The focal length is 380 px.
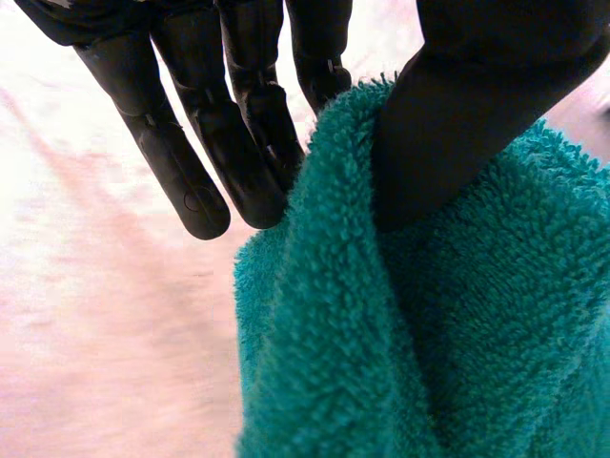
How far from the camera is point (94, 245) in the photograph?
545 millimetres

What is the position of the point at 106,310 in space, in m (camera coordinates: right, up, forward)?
(-0.277, -0.109, 0.517)

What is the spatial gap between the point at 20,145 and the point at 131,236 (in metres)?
0.215

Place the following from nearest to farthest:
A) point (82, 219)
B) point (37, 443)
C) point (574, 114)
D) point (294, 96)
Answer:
point (37, 443), point (82, 219), point (294, 96), point (574, 114)

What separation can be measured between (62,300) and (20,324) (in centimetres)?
5.2

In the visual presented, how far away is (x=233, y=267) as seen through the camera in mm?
612

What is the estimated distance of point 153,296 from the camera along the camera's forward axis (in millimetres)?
548

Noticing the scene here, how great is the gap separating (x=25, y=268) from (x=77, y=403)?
0.192m

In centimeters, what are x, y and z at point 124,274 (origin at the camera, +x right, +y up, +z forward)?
(-26.6, -6.2, 54.5)

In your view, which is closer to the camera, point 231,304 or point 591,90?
point 231,304

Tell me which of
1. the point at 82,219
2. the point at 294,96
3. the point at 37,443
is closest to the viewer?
the point at 37,443

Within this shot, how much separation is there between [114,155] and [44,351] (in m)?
0.314

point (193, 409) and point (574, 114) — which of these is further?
point (574, 114)

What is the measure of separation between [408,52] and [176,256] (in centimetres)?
88.1

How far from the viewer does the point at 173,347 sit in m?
0.530

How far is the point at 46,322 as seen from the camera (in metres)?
0.484

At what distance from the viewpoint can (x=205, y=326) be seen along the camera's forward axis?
558 mm

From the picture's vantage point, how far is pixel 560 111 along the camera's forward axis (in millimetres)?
1262

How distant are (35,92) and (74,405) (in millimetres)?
492

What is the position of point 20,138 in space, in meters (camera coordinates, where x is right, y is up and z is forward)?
(-0.436, 0.143, 0.566)

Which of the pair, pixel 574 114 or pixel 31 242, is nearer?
pixel 31 242

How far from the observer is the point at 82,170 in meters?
0.583

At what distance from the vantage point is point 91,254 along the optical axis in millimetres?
538
